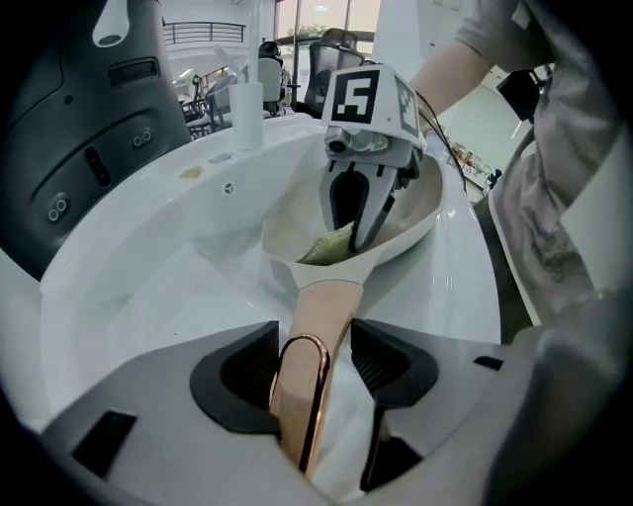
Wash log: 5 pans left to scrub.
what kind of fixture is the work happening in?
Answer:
It's happening in a glossy white sink basin.
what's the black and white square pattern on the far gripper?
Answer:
a fiducial marker tag
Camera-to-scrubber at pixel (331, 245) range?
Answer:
0.152m
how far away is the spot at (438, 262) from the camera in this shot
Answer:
0.157m
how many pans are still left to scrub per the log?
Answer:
There are 5 pans left to scrub.
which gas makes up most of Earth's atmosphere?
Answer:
nitrogen
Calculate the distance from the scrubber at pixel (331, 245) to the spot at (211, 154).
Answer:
0.263m
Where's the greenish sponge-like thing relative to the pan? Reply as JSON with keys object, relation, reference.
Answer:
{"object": "greenish sponge-like thing", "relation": "in", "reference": "pan"}
